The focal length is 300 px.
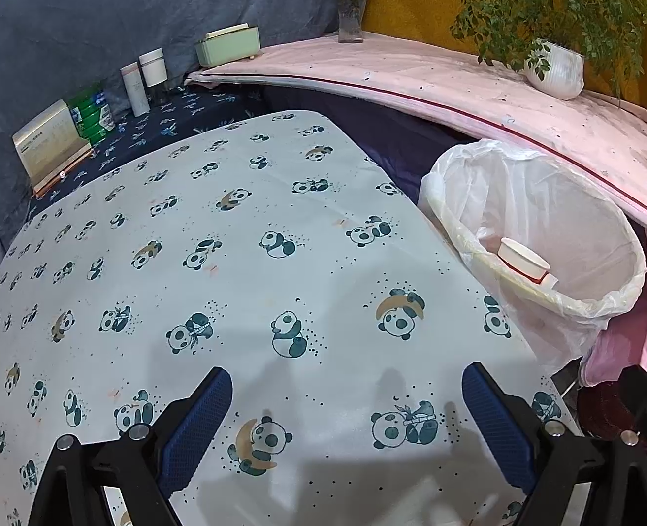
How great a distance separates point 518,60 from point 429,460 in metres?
0.77

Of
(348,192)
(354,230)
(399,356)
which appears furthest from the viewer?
(348,192)

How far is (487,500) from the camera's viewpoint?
0.10 meters

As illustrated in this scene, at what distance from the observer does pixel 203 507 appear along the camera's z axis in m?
0.11

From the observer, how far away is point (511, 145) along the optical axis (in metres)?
0.29

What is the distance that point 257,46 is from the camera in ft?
2.54

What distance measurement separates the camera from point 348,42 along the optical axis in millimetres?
909

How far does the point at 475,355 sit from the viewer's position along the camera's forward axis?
0.16 metres

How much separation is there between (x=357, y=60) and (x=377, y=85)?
0.27m

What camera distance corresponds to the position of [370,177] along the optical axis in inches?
11.44

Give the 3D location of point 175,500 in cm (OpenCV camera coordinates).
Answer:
(-8.6, 12.9, 11.4)

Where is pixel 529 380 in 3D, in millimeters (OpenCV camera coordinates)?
(122, 69, 140)

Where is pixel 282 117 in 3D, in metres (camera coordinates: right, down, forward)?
(-0.069, -0.234, 0.445)

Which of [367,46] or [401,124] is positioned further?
[367,46]

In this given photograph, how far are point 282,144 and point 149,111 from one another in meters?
0.77

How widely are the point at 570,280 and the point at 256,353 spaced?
392 millimetres

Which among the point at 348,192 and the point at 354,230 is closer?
the point at 354,230

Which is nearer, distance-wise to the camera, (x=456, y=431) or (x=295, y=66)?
(x=456, y=431)

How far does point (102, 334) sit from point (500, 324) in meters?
0.30

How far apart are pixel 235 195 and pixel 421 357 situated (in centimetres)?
23.2

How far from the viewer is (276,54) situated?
0.79 metres

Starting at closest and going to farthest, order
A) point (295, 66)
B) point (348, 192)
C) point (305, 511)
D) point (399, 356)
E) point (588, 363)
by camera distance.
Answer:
point (305, 511), point (399, 356), point (348, 192), point (588, 363), point (295, 66)

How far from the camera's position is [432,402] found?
0.468 feet
